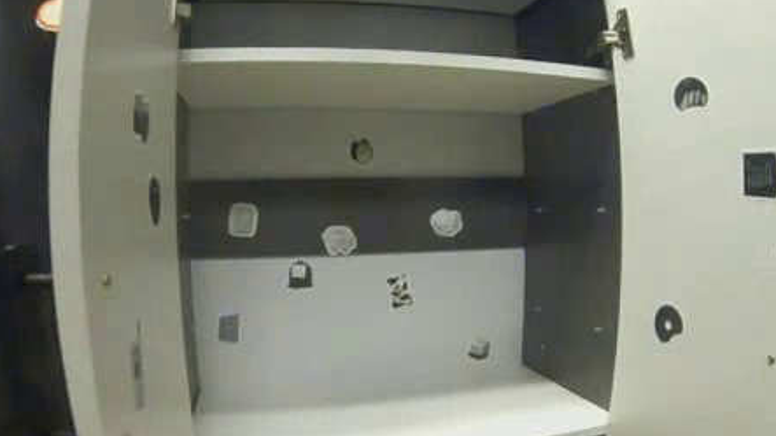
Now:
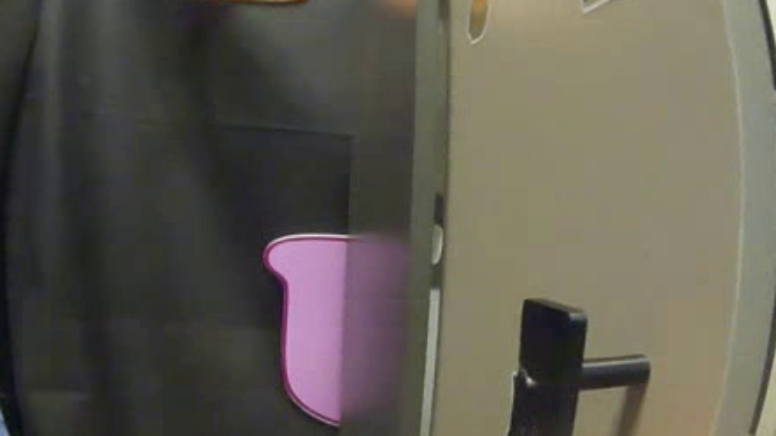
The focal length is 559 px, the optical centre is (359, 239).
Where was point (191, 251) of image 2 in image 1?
hidden
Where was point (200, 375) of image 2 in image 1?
hidden
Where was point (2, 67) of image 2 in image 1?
out of view
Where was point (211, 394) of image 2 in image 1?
hidden
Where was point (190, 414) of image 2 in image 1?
hidden
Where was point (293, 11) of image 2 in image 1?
hidden
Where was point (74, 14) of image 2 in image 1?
out of view
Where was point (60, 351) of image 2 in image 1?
out of view
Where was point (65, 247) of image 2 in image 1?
out of view
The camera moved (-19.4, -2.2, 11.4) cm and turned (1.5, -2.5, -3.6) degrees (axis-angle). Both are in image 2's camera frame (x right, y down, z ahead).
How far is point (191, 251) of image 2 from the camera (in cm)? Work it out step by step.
Same point in image 1: hidden, so can't triangulate
Depth ≈ 63.6 cm
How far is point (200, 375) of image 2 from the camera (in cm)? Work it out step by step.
Same point in image 1: hidden, so can't triangulate
Depth ≈ 64.7 cm
